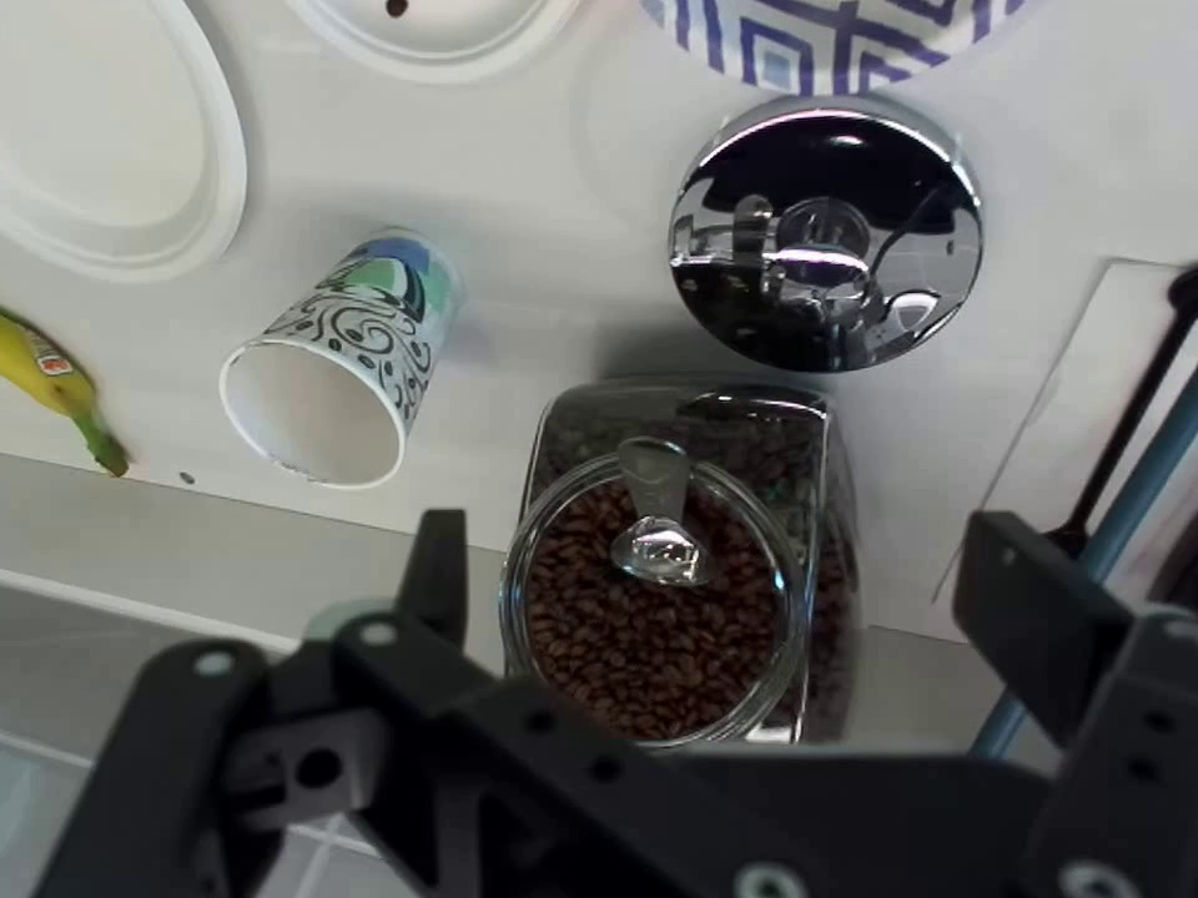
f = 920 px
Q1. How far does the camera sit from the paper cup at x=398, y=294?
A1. About 42.0 centimeters from the camera.

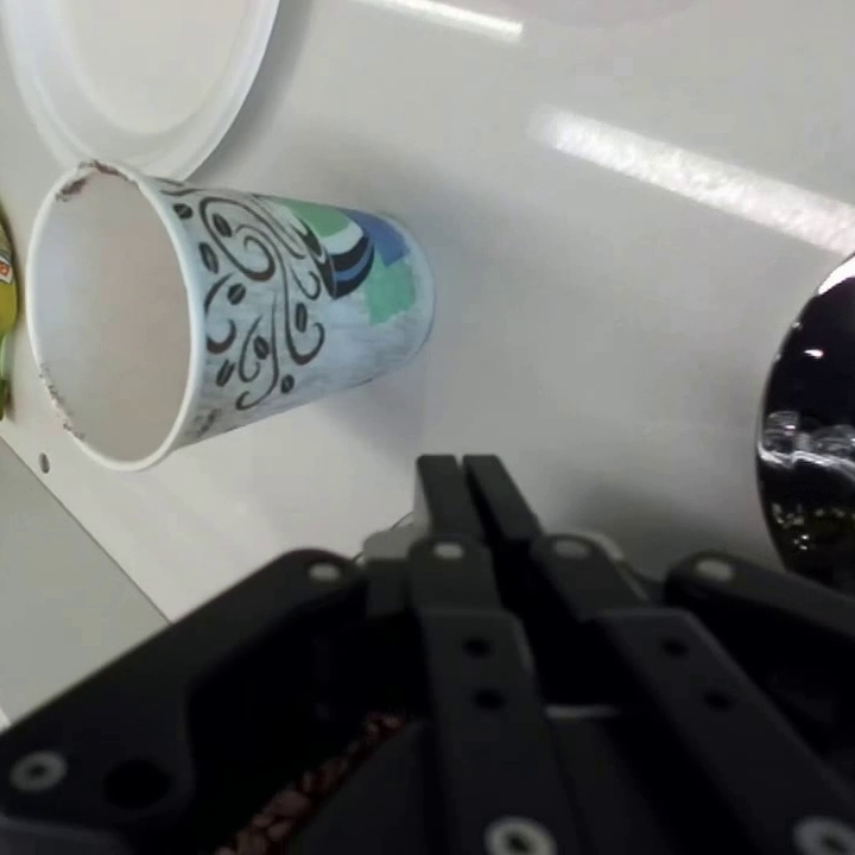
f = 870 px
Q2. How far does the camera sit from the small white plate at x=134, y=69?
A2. About 40.1 centimeters from the camera.

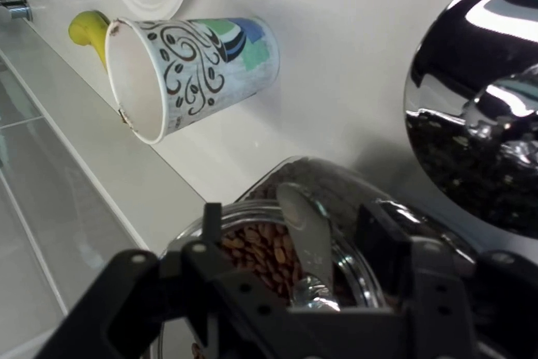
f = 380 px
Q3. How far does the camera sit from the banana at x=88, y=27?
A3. About 53.6 centimeters from the camera.

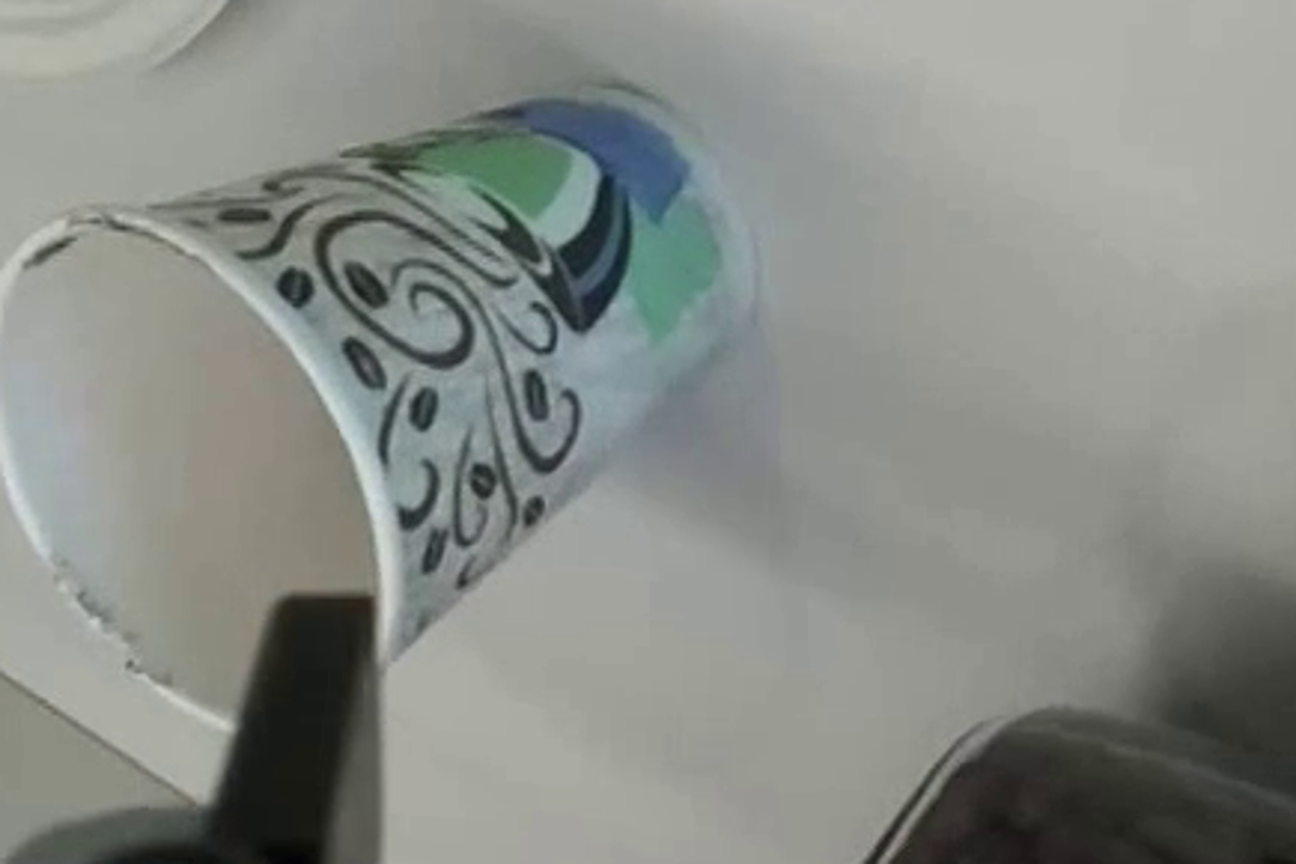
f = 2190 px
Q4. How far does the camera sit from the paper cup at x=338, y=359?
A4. About 30.1 centimeters from the camera.

